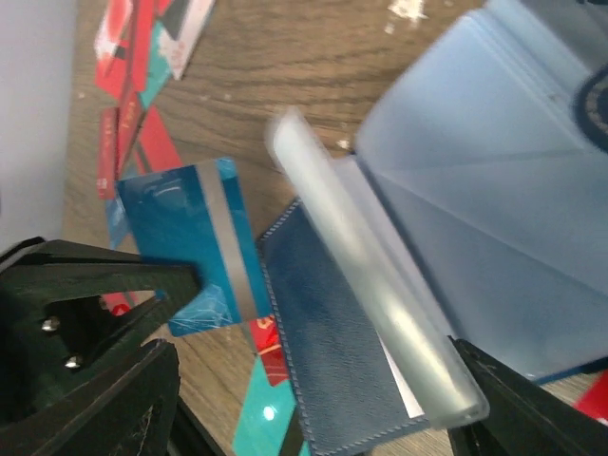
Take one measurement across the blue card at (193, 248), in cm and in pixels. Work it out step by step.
Real size: about 5.0 cm
Opposite edges: (148, 260), (251, 233)
Apparent size = sqrt((251 - 148)^2 + (260 - 233)^2) = 106 px
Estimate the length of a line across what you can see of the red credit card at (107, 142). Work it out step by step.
Real size: about 9.3 cm
Opposite edges: (105, 199), (109, 107)
Apparent size = sqrt((109 - 105)^2 + (199 - 107)^2) = 92 px
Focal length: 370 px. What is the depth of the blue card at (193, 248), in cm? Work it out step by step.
Distance = focal length * real size / apparent size = 370 * 5.0 / 106 = 17.5 cm
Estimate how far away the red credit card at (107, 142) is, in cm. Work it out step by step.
Distance = focal length * real size / apparent size = 370 * 9.3 / 92 = 37.4 cm
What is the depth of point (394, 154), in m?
0.130
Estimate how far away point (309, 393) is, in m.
0.152
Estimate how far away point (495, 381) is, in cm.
7.2
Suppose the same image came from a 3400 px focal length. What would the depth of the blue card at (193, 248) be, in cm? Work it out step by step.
Distance = focal length * real size / apparent size = 3400 * 5.0 / 106 = 160.4 cm
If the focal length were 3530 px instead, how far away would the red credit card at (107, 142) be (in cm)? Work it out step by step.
Distance = focal length * real size / apparent size = 3530 * 9.3 / 92 = 356.8 cm
